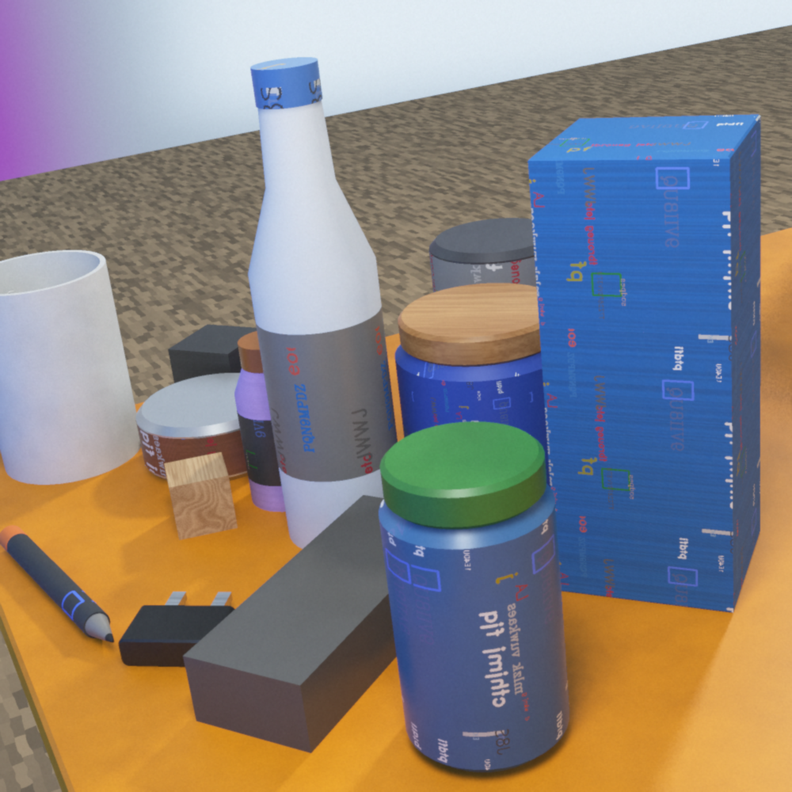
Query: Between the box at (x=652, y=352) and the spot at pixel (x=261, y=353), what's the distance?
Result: 0.191 m
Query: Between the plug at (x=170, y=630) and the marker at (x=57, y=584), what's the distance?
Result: 0.081 m
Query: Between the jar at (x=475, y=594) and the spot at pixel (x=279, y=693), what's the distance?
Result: 0.099 m
